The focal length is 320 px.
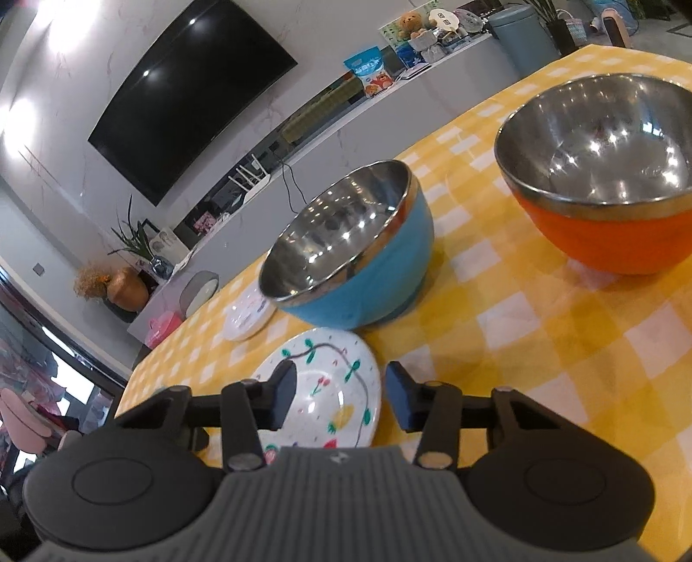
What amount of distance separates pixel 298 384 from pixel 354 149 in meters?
1.41

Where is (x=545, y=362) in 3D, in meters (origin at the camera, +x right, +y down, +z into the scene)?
(0.096, 0.034, 0.129)

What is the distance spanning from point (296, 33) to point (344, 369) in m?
1.71

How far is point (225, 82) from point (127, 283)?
1.55m

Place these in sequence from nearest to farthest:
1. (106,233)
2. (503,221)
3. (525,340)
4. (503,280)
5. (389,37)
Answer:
(525,340), (503,280), (503,221), (389,37), (106,233)

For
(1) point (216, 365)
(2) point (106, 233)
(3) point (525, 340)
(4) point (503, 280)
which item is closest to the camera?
(3) point (525, 340)

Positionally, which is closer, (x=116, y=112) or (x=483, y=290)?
(x=483, y=290)

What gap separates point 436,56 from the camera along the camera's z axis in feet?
3.99

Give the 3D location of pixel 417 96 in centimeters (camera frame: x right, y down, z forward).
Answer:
(34.9, -88.9, 126.5)

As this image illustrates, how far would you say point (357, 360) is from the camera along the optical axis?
0.20 m

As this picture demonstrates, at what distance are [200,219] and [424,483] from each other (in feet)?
7.00

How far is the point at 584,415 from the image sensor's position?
0.10m

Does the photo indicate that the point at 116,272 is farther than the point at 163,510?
Yes

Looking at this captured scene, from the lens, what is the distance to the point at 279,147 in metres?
1.64

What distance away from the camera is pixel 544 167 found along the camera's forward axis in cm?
13.8

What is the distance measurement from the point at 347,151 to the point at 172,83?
3.345ft

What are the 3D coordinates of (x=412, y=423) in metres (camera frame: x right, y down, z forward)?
(0.021, 0.039, 0.088)

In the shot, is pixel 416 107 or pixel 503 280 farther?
pixel 416 107

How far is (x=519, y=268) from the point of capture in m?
0.17

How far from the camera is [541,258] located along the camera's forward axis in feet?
0.54

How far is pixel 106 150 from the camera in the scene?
1437 millimetres

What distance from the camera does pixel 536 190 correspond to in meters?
0.10

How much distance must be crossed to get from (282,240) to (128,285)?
2.31m
